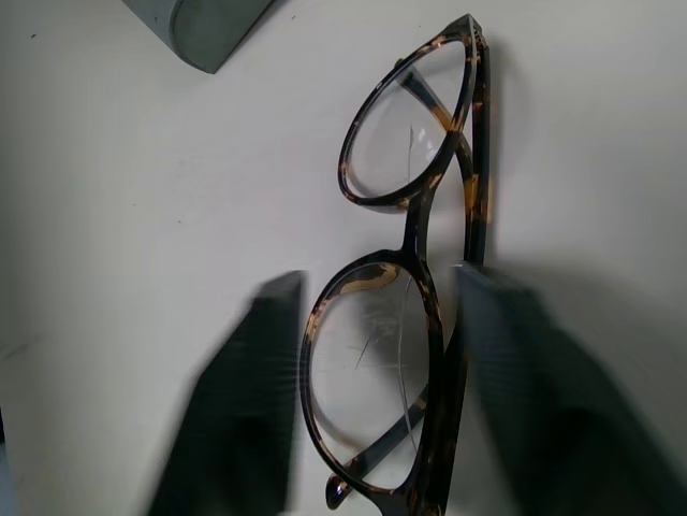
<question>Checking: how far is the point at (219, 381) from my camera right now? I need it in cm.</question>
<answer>7cm</answer>
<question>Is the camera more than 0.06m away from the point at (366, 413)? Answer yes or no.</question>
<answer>yes</answer>
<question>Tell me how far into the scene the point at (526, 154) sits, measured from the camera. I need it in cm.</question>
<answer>11cm</answer>
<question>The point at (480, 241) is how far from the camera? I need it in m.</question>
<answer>0.11m</answer>
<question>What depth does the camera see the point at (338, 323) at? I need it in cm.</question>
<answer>12cm</answer>
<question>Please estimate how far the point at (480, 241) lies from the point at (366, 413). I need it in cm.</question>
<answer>6cm</answer>
